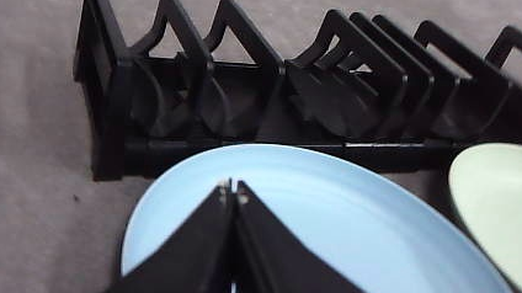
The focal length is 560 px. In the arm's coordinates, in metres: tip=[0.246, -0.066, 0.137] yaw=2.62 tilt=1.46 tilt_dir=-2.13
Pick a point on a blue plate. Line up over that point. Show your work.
Blue plate: at (345, 223)
Going straight down, the gripper lands: below the image
Gap right in the image ≈ 0.105 m
Gap up in the image ≈ 0.158 m
Image right, in the arm's axes = (cos(yaw), sin(yaw)) = (cos(2.62), sin(2.62)) = (-0.867, 0.498)
Image up, in the arm's axes = (-sin(yaw), cos(yaw)) = (-0.498, -0.867)
Move = gap right × image right + gap up × image up = 0.105 × (-0.867, 0.498) + 0.158 × (-0.498, -0.867) = (-0.170, -0.085) m
Goal = tip + move = (0.246, -0.066) + (-0.170, -0.085) = (0.076, -0.151) m
Distance to move = √((-0.170)² + (-0.085)²) = 0.190 m
Lined up to begin with (within 0.02 m)? 0.190 ≥ 0.02, so no
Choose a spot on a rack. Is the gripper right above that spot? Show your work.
Rack: at (321, 94)
Going straight down, the gripper lands: below the image
Gap right in the image ≈ 0.100 m
Gap up in the image ≈ 0.279 m
Image right, in the arm's axes = (cos(yaw), sin(yaw)) = (cos(2.62), sin(2.62)) = (-0.867, 0.498)
Image up, in the arm's axes = (-sin(yaw), cos(yaw)) = (-0.498, -0.867)
Move = gap right × image right + gap up × image up = 0.100 × (-0.867, 0.498) + 0.279 × (-0.498, -0.867) = (-0.226, -0.192) m
Goal = tip + move = (0.246, -0.066) + (-0.226, -0.192) = (0.020, -0.258) m
Distance to move = √((-0.226)² + (-0.192)²) = 0.297 m
Lined up (within 0.02 m)? 0.297 ≥ 0.02, so no
